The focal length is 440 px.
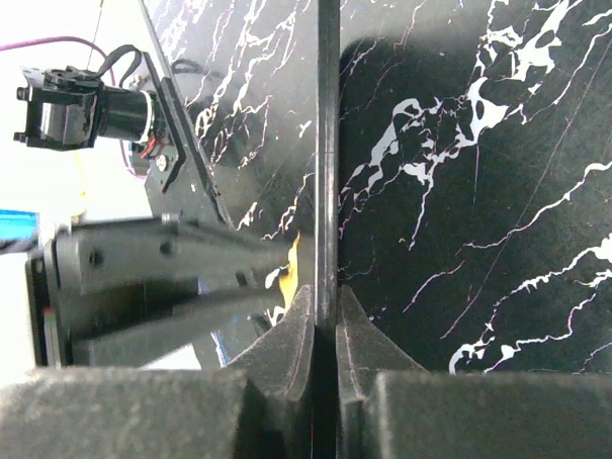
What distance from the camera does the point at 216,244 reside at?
22.4cm

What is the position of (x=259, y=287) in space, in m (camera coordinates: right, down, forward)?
(-0.025, 0.032, 0.243)

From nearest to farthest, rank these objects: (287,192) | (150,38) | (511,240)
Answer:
(511,240) < (287,192) < (150,38)

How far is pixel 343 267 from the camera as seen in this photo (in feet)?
1.014

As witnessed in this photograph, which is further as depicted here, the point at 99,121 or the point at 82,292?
the point at 99,121

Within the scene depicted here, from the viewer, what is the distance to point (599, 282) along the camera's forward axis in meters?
0.184

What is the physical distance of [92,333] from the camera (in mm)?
196

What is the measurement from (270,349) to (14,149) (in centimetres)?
84.4

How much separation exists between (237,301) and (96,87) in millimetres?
387

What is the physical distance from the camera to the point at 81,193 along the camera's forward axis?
2.770ft

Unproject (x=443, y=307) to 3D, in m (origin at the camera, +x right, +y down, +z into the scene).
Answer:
(0.079, 0.045, 0.245)

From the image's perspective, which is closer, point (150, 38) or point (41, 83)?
point (41, 83)

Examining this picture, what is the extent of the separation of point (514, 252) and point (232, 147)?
29.0 centimetres

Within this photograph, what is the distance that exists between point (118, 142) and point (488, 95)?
0.604m

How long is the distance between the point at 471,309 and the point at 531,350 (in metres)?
0.036

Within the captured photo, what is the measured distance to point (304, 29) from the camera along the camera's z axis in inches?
13.37

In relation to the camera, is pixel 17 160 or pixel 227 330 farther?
pixel 17 160

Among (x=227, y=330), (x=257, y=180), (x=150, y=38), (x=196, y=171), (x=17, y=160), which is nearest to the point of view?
(x=257, y=180)

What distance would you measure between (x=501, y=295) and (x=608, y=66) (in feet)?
0.378

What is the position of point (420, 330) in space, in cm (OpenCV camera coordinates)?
(6.9, 6.0, 25.8)

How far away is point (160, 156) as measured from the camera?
545 millimetres

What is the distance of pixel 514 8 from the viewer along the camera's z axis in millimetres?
213

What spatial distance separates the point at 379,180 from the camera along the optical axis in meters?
0.282
